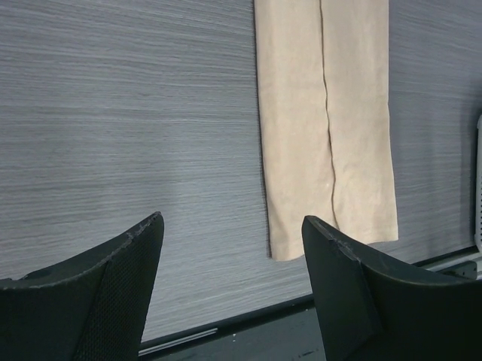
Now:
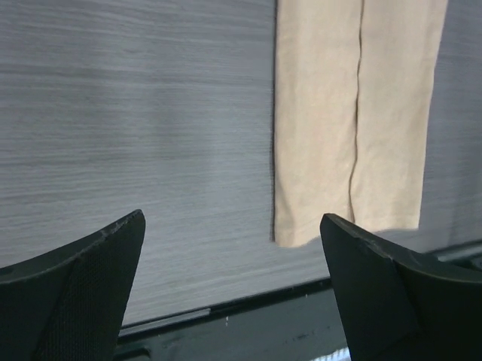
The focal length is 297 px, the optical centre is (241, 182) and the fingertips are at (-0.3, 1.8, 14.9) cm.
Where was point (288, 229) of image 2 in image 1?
[282, 243]
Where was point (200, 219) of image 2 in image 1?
[205, 236]
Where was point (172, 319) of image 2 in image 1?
[182, 339]
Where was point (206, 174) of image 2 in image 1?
[208, 194]
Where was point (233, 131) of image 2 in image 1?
[229, 156]
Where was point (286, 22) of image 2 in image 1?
[265, 70]
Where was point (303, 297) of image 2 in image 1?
[303, 312]
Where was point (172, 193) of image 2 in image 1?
[179, 212]
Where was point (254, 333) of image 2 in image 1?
[261, 351]
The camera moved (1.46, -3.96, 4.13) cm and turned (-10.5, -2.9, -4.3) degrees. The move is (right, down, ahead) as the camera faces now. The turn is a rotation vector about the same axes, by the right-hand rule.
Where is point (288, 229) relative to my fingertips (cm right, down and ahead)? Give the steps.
In image 1: (282, 243)
Lens distortion: small
Corrected for the turn = (282, 243) rotated by (10.5, 2.9, 4.3) degrees = (294, 191)
Shift in y = 191 - 229 = -38 px
Pixels from centre = 191 - 182 = 9 px
Depth = (focal length * move down - pixels from centre * move ahead) / shift = (297 * (-3.96) - 9 * 4.13) / (-38) = (-1176.12 - 37.17) / (-38) = -1213.29 / (-38) = 31.9 cm
Right of the camera = (x - centre x) * depth / focal length = (288 - 241) * 31.9 / 297 = 5.0 cm
Down from the camera = (y - centre y) * depth / focal length = (229 - 182) * 31.9 / 297 = 5.0 cm
From the fingertips = (right, down, depth) - fingertips = (5.0, 5.0, 31.9) - (-0.3, 1.8, 14.9) = (5.3, 3.2, 17.0) cm
If I closed now, would that point be between the fingertips? no
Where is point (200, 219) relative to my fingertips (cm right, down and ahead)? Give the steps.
In image 1: (205, 236)
Lens distortion: small
Corrected for the turn = (205, 236) rotated by (10.5, 2.9, 4.3) degrees = (219, 179)
Shift in y = 179 - 219 = -40 px
Pixels from centre = 179 - 182 = -3 px
Depth = (focal length * move down - pixels from centre * move ahead) / shift = (297 * (-3.96) - (-3) * 4.13) / (-40) = (-1176.12 - (-12.39)) / (-40) = -1163.73 / (-40) = 29.1 cm
Right of the camera = (x - centre x) * depth / focal length = (200 - 241) * 29.1 / 297 = -4.0 cm
Down from the camera = (y - centre y) * depth / focal length = (219 - 182) * 29.1 / 297 = 3.6 cm
From the fingertips = (right, down, depth) - fingertips = (-4.0, 3.6, 29.1) - (-0.3, 1.8, 14.9) = (-3.7, 1.8, 14.2) cm
If I closed now, would that point be between the fingertips? no
